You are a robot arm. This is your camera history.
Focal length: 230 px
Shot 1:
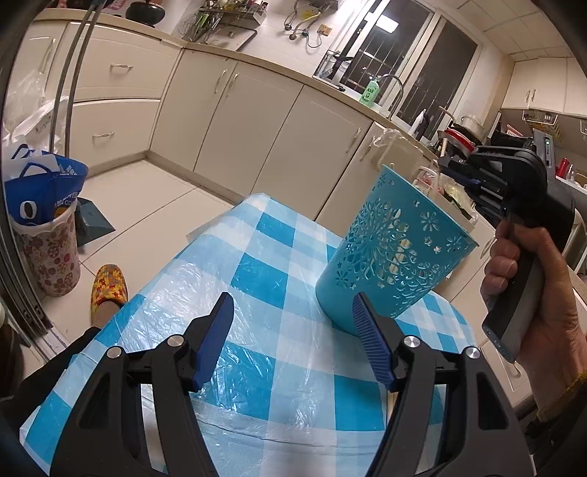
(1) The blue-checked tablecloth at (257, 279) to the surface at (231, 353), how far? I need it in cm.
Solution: 9 centimetres
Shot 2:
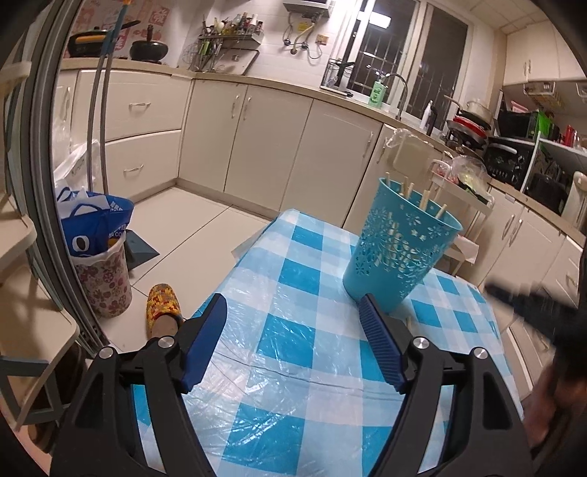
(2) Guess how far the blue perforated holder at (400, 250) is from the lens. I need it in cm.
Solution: 24 centimetres
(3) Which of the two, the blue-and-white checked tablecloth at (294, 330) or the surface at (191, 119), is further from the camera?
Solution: the surface at (191, 119)
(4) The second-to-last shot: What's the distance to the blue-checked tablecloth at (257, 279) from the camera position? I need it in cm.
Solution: 23 centimetres
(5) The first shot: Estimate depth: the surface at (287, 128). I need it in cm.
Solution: 100 centimetres
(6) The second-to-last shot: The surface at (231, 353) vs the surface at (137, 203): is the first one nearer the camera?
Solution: yep
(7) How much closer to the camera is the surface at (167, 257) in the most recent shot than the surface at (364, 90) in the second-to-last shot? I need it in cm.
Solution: 52 centimetres
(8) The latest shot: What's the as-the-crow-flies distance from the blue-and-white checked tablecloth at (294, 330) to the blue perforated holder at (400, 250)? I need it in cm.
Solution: 15 centimetres
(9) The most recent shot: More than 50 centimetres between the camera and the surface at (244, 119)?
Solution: yep
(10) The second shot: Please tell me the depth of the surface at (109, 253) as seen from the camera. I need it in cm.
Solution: 43 centimetres
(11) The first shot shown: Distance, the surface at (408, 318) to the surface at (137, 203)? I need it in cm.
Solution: 107 centimetres
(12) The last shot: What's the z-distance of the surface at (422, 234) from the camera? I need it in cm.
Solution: 22 centimetres
